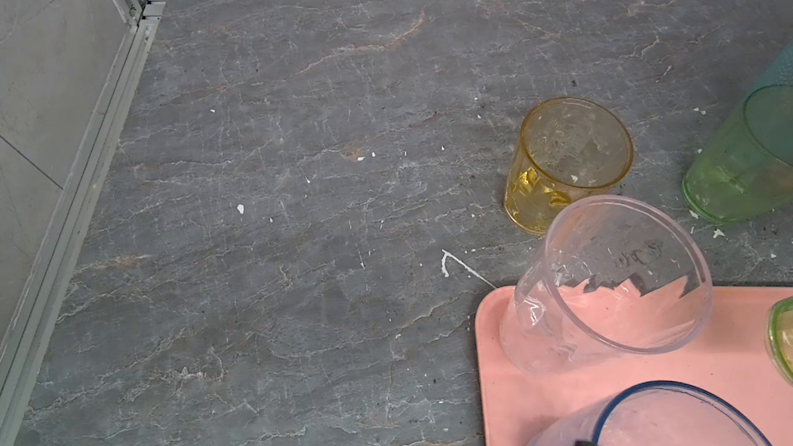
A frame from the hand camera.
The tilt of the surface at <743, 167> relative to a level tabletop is 81 deg.
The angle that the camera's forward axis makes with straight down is 29 deg.
